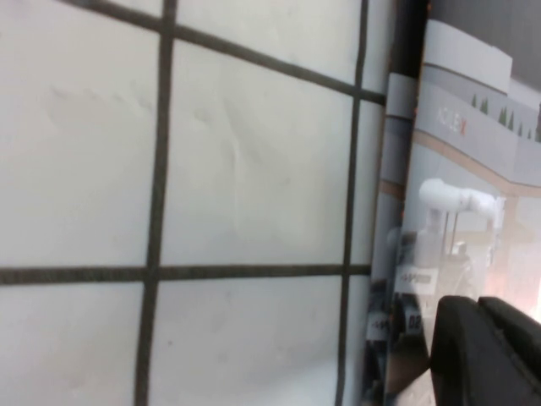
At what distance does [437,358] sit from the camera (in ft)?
0.360

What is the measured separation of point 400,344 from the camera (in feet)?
0.408

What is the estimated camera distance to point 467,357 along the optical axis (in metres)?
0.086

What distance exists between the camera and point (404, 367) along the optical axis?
0.409ft

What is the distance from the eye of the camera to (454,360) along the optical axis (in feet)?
0.315

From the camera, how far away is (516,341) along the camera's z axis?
0.092 metres

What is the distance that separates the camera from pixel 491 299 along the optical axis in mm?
110

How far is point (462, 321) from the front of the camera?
9.8cm
